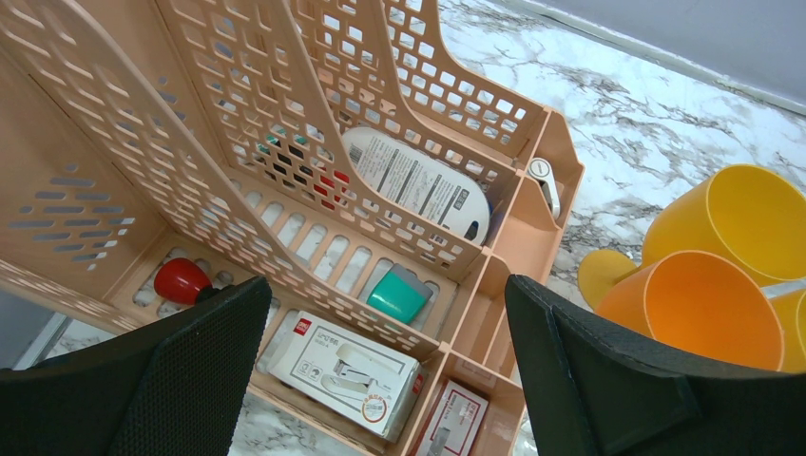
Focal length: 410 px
the peach organizer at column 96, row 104 horizontal side vs hand	Left.
the peach organizer z-depth	189 millimeters.
